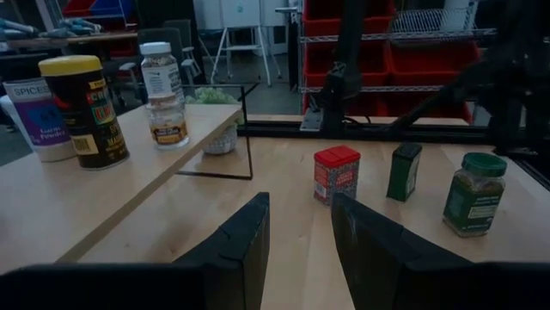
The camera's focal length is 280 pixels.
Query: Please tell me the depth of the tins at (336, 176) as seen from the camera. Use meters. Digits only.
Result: 0.424
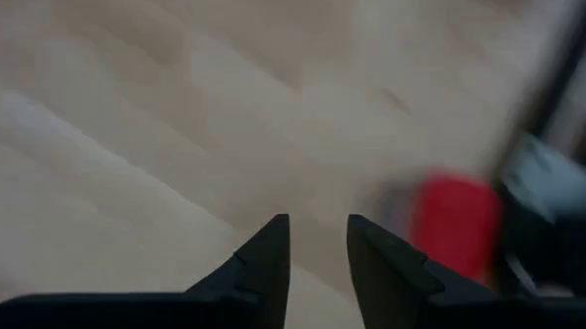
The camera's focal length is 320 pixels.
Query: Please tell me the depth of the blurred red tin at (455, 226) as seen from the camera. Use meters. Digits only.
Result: 0.200
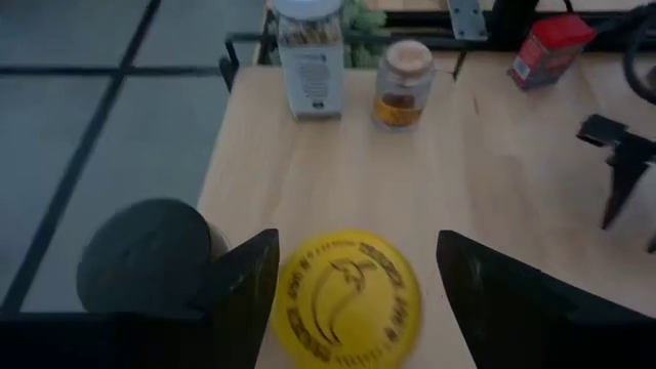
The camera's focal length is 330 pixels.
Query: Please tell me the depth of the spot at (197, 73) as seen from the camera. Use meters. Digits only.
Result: 1.678
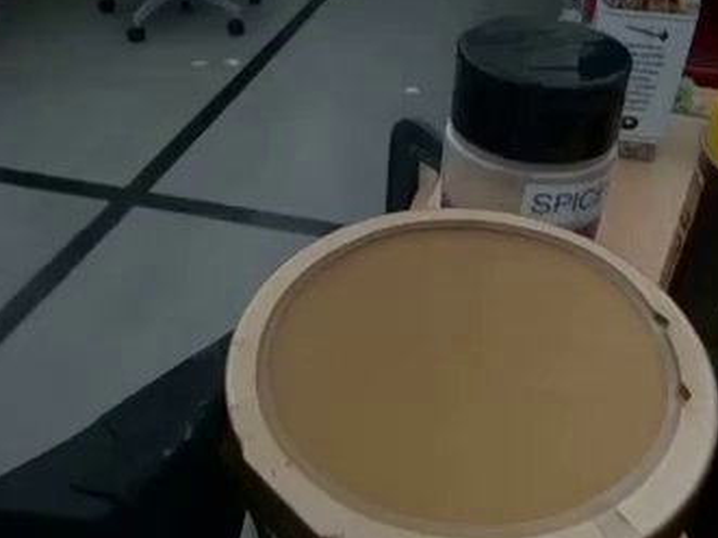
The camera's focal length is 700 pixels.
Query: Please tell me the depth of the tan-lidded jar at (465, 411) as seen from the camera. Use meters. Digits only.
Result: 0.086
